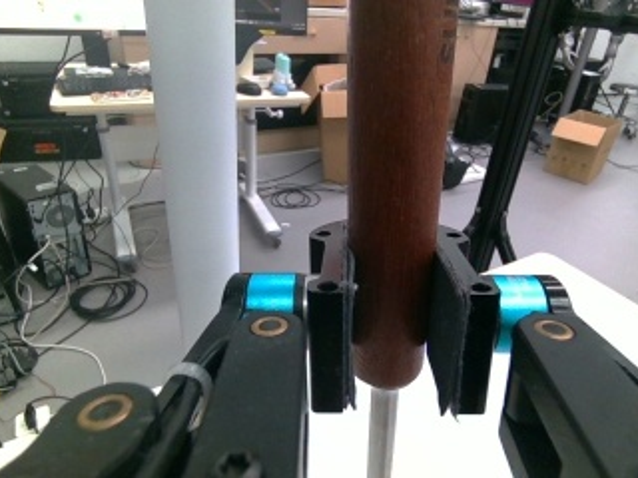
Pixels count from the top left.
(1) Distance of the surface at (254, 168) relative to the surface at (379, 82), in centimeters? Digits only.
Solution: 199.3
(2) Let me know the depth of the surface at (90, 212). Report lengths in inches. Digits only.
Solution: 77.0
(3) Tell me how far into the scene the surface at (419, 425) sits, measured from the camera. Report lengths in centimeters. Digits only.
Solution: 43.2
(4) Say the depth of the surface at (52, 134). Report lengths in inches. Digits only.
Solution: 94.8
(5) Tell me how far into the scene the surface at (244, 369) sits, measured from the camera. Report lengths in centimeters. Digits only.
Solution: 6.1
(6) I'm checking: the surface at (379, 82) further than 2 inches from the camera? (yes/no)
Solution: yes
